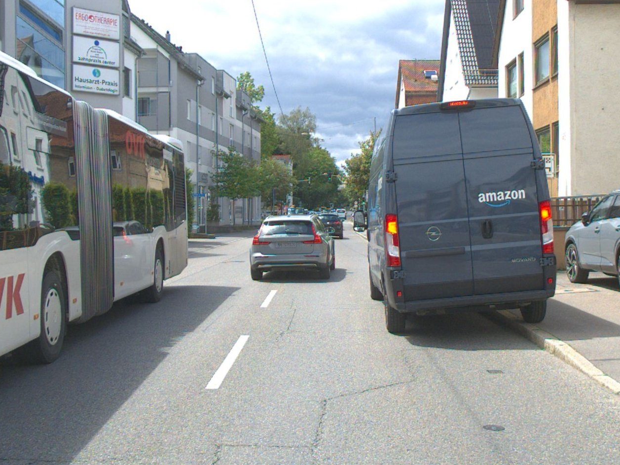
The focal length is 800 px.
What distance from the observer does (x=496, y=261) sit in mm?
9392

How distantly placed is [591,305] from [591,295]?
1.17 meters

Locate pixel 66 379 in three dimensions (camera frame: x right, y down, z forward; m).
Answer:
(-2.28, 1.31, 7.54)

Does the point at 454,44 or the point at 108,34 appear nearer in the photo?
the point at 108,34

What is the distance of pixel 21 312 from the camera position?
7292 mm

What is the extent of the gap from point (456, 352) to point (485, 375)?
1.23 metres

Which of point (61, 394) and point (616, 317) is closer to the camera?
point (61, 394)

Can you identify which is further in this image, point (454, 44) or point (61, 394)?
point (454, 44)

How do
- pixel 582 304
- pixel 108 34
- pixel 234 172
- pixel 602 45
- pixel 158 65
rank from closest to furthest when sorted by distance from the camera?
pixel 582 304 → pixel 602 45 → pixel 108 34 → pixel 158 65 → pixel 234 172

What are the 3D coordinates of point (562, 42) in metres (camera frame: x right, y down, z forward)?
(7.57, -5.45, 23.67)

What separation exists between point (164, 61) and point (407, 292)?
48.1m

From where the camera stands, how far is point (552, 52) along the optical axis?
2485 cm

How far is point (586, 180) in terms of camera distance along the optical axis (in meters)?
22.9

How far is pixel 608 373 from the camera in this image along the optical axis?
7.30 metres

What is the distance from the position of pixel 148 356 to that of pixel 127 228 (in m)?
3.74

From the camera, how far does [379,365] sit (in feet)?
26.0

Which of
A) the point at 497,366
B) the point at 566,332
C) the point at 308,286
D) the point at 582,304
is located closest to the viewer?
the point at 497,366

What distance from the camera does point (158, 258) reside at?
14.0m

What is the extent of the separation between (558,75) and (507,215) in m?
16.2

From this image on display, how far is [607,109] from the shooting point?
22897mm

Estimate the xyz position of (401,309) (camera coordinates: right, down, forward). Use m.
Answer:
(1.14, 0.91, 9.88)

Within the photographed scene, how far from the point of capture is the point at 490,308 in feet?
33.8

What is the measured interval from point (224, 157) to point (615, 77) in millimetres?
43804
